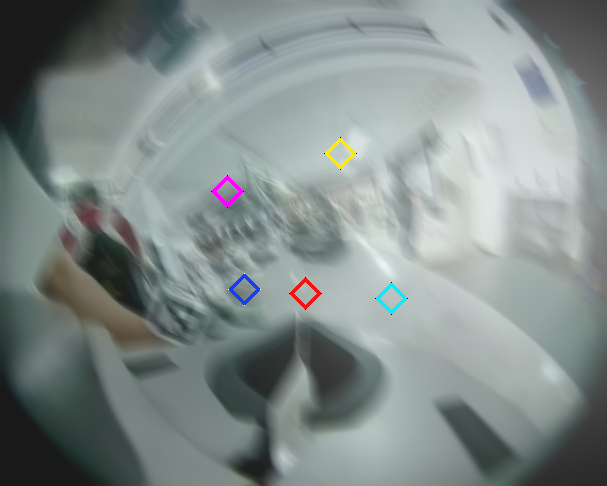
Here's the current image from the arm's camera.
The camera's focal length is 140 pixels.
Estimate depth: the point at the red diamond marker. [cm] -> It's about 42.3 centimeters away.
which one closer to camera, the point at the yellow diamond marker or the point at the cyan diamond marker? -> Looks like the point at the cyan diamond marker.
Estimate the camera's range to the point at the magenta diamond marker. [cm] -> It's roughly 164.6 centimeters from the lens.
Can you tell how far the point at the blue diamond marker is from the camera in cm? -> Estimated at 23.2 centimeters.
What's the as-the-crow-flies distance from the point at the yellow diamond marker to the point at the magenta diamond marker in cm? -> Around 359.9 centimeters.
